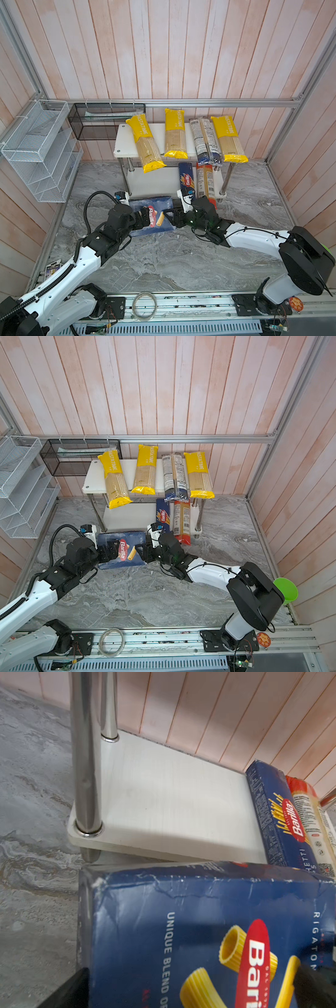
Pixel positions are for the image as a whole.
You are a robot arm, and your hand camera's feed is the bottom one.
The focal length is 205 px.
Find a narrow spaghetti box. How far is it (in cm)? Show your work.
Position in the image: (274, 820)
Endpoints: (259, 828), (298, 813)
Span in the image = √((298 - 259)² + (828 - 813)²) = 42 px
Actual span ≈ 6.6 cm
Distance from the camera = focal length · actual span / span in the image = 205 · 6.6 / 42 = 32.2 cm
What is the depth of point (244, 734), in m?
0.500
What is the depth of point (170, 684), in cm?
40.6
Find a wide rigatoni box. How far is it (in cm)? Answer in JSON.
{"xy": [192, 909], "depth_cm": 10.3}
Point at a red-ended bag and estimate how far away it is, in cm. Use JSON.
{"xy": [319, 837], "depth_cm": 36.2}
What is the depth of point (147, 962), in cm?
9.1
